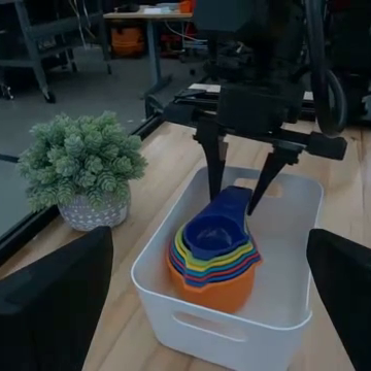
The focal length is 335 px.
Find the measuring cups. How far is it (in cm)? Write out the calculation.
Position in the image: (210, 257)
Edge pixels: (176, 233), (259, 256)
Size in pixels = √((259 − 176)² + (256 − 233)²) = 86 px
Real size ≈ 7.5 cm
Distance from the camera = focal length × real size / size in pixels = 335 × 7.5 / 86 = 29.2 cm
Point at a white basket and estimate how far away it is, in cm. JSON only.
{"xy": [215, 332], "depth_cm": 24.6}
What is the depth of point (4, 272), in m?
0.368
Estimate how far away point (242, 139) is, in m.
0.614
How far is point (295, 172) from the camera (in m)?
0.508
